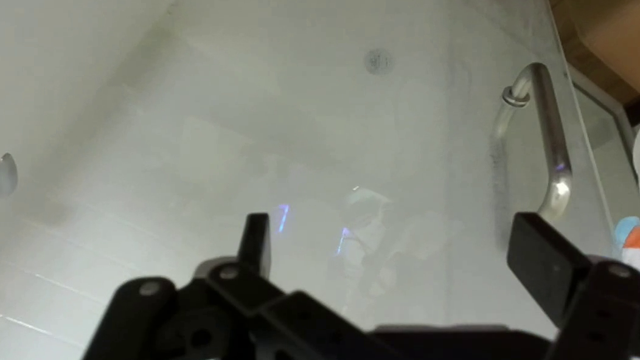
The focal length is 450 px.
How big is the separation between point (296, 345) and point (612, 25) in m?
0.815

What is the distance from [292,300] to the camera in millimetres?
97

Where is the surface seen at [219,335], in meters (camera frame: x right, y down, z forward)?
(-0.026, 0.041, 0.115)

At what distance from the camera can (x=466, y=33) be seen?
3.760 ft

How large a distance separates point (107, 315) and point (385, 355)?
0.063 metres

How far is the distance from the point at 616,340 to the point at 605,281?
3.3cm

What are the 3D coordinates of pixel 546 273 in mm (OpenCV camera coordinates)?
(70, 29, 139)

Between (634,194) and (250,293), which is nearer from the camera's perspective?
(250,293)

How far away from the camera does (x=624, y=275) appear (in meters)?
0.117

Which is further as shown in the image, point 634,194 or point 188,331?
point 634,194

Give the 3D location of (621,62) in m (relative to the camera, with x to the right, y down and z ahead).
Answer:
(0.484, -0.189, 0.735)

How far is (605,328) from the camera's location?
0.295 ft

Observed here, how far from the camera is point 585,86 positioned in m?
1.456

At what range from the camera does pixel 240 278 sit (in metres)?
0.114

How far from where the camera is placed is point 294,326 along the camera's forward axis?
0.089 meters

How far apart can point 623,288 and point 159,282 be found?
0.377 feet

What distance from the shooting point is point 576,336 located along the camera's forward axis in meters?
0.087

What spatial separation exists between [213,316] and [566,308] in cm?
10.0

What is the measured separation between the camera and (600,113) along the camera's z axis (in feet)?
4.674
